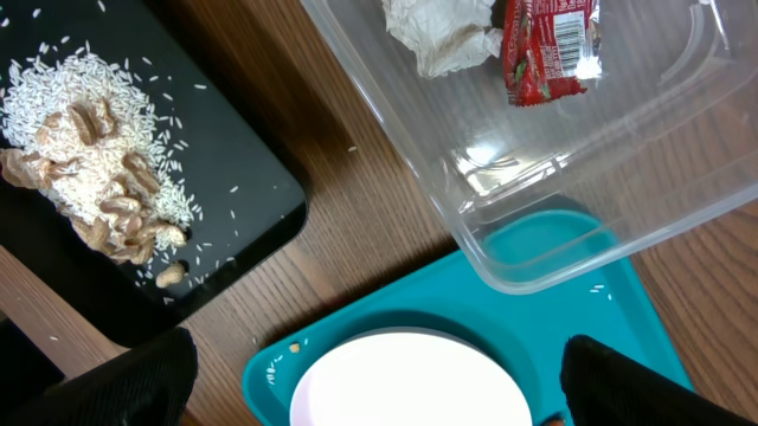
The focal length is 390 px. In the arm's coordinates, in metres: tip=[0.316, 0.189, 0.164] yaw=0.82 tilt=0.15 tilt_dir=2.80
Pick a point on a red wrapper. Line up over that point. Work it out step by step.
Red wrapper: at (551, 42)
Going straight down, the gripper lands at: (394, 184)
Offset right in the image ≈ 0.081 m
Offset up in the image ≈ 0.086 m
Image right, in the arm's axes = (cos(yaw), sin(yaw)) = (cos(0.82), sin(0.82)) = (0.682, 0.731)
Image up, in the arm's axes = (-sin(yaw), cos(yaw)) = (-0.731, 0.682)
Move = offset right × image right + offset up × image up = 0.081 × (0.682, 0.731) + 0.086 × (-0.731, 0.682) = (-0.008, 0.118) m
Target = tip + move = (0.316, 0.189) + (-0.008, 0.118) = (0.308, 0.307) m
Length of the move = √((-0.008)² + 0.118²) = 0.118 m
Already lined up (within 0.02 m)? 0.118 ≥ 0.02, so no
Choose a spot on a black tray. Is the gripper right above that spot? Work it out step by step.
Black tray: at (227, 159)
Going straight down, the gripper lands at: (394, 184)
Offset right in the image ≈ -0.113 m
Offset up in the image ≈ 0.015 m
Image right, in the arm's axes = (cos(yaw), sin(yaw)) = (cos(0.82), sin(0.82)) = (0.682, 0.731)
Image up, in the arm's axes = (-sin(yaw), cos(yaw)) = (-0.731, 0.682)
Move = offset right × image right + offset up × image up = -0.113 × (0.682, 0.731) + 0.015 × (-0.731, 0.682) = (-0.088, -0.072) m
Target = tip + move = (0.316, 0.189) + (-0.088, -0.072) = (0.228, 0.117) m
Length of the move = √((-0.088)² + (-0.072)²) = 0.114 m
Lined up (within 0.02 m)? 0.114 ≥ 0.02, so no
